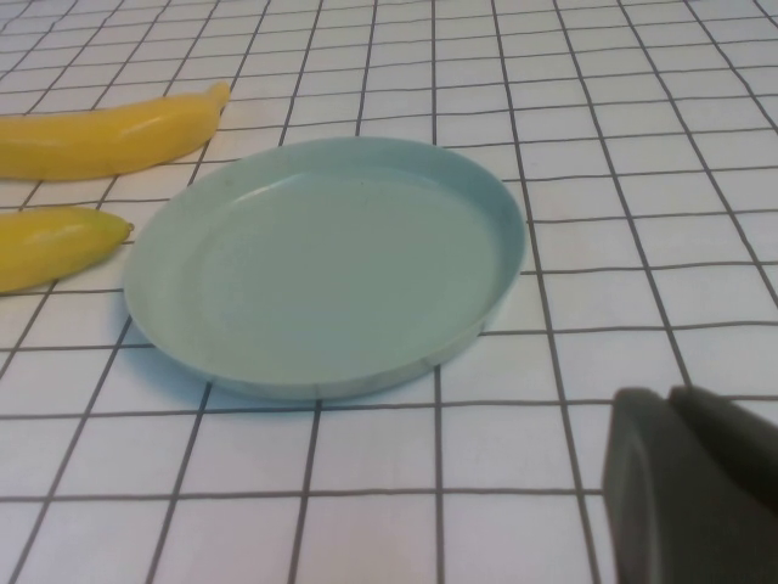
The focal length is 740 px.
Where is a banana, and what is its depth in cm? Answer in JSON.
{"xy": [128, 139], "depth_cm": 44.6}
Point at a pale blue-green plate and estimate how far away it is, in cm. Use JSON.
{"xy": [325, 268], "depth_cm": 37.0}
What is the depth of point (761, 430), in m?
0.10
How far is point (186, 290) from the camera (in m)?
0.37
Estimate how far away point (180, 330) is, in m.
0.34
